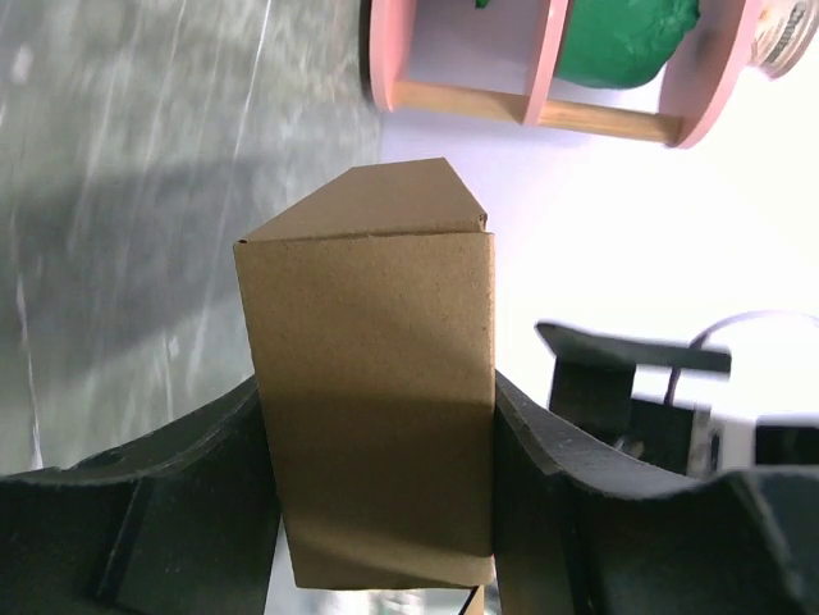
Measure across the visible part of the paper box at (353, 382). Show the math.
Real size ≈ 4.9 cm
Edges: (260, 392), (493, 368)
Size in pixels = √((493 - 260)² + (392 - 368)²) = 234 px
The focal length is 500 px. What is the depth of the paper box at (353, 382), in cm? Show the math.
Depth = focal length · real size / size in pixels = 500 · 4.9 / 234 = 10.5 cm
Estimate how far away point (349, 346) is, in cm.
10.2
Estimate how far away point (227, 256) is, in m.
0.298
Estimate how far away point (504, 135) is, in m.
0.723
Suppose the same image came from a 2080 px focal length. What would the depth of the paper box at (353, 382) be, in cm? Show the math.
Depth = focal length · real size / size in pixels = 2080 · 4.9 / 234 = 43.6 cm
